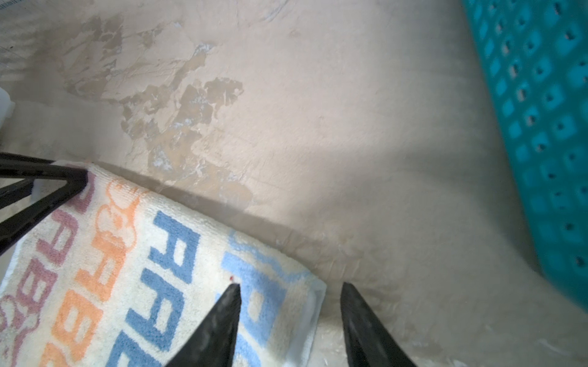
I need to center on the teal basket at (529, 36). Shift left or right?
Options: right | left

right

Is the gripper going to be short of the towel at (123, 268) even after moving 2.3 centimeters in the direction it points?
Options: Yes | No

Yes

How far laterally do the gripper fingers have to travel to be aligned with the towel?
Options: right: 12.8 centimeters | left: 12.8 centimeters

left: 12.8 centimeters

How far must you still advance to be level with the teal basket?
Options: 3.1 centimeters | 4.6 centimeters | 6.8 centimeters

3.1 centimeters

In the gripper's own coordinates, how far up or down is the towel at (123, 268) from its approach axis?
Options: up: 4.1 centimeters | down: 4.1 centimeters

down: 4.1 centimeters

